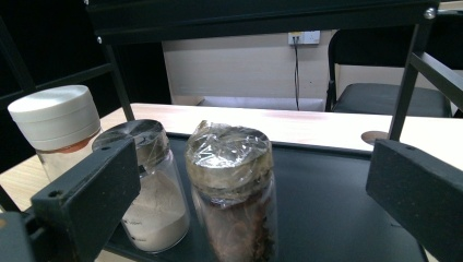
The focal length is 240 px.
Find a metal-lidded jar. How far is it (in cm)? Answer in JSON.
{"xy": [150, 189], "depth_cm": 22.0}
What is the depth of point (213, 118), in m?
0.537
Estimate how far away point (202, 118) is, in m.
0.543
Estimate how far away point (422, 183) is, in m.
0.071
